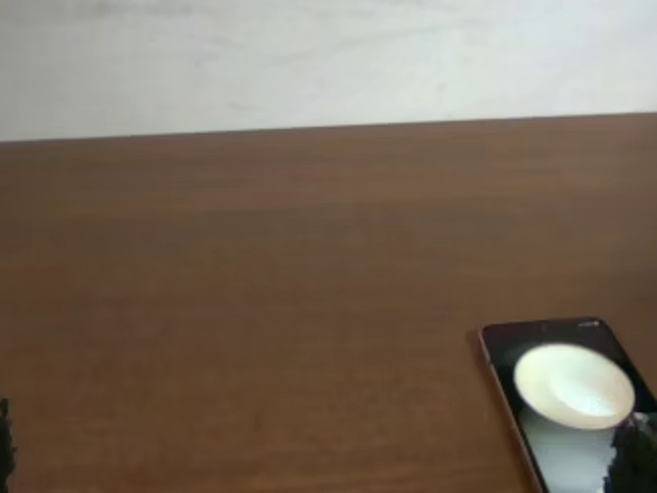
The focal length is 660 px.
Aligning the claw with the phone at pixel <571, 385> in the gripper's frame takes 0.12 m right and 0.15 m down.
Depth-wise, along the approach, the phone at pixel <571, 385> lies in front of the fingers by 0.18 m.
